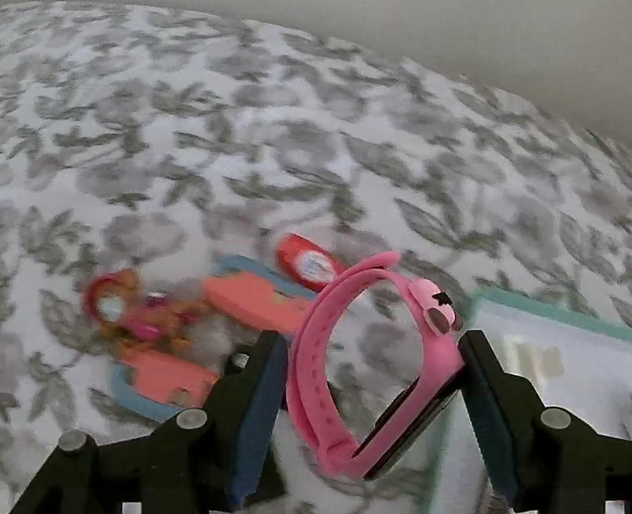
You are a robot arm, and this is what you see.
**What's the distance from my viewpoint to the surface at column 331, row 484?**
8.9in

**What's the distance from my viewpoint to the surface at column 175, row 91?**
15.4in

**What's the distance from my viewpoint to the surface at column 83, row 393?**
9.5in

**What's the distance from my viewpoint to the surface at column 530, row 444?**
2.6in

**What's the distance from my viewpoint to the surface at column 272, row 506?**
8.6in

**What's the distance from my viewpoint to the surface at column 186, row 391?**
9.1in

